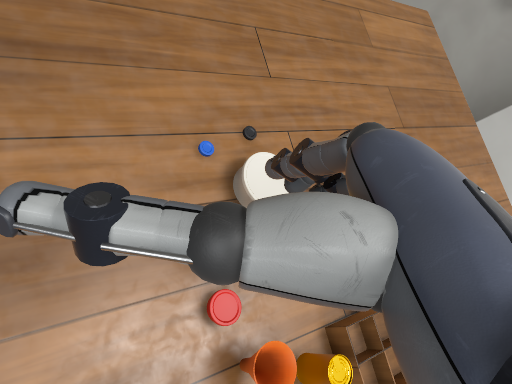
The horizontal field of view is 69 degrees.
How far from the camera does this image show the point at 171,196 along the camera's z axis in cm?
64.9

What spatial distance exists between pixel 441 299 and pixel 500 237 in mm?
22

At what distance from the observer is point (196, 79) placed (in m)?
0.76

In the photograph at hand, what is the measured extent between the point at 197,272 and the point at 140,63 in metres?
0.69

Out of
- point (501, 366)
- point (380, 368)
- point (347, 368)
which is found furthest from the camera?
point (380, 368)

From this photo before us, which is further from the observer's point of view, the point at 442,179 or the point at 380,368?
the point at 380,368

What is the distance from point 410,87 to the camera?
1190mm

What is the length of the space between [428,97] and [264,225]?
51.70 inches

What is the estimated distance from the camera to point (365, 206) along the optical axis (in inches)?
3.73

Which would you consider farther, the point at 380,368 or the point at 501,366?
the point at 380,368

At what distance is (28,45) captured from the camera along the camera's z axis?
1.990 ft

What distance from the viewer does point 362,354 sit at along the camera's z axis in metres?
0.73

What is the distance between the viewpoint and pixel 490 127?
168.1 centimetres

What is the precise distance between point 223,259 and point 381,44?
126.5cm

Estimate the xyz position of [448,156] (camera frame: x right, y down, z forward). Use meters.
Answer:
(0.610, -0.113, 1.173)

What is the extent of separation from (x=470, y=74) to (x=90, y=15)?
91.38 inches

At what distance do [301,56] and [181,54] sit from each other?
1.122ft

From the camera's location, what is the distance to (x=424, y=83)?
1.25 metres

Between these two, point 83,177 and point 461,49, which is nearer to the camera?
point 83,177

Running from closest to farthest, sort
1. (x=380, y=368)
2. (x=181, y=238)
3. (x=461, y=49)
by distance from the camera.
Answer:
1. (x=181, y=238)
2. (x=380, y=368)
3. (x=461, y=49)

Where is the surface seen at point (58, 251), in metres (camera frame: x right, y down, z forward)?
(-0.285, 0.086, 0.533)

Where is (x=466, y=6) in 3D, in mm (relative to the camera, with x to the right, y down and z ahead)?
(1286, -1134, 2260)

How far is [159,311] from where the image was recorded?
57.7 centimetres
